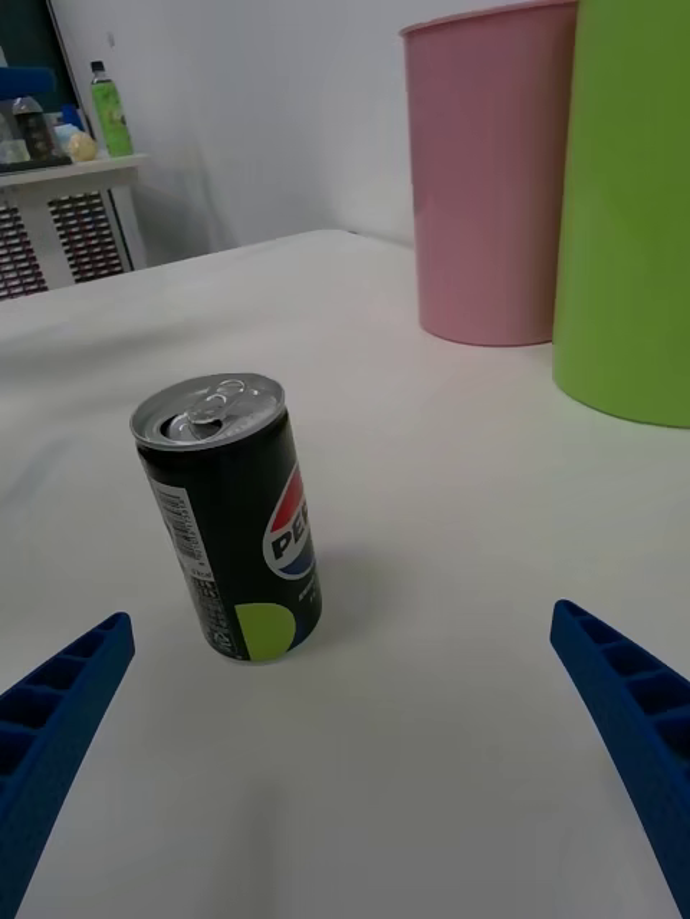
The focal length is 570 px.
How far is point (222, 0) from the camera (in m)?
0.953
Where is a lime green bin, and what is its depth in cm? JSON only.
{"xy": [631, 201], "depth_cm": 28.9}
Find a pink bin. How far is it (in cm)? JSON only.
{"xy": [489, 167], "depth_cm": 38.6}
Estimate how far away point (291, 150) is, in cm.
95.2
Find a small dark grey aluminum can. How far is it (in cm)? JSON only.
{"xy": [232, 521], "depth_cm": 18.6}
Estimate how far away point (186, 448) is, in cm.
17.2
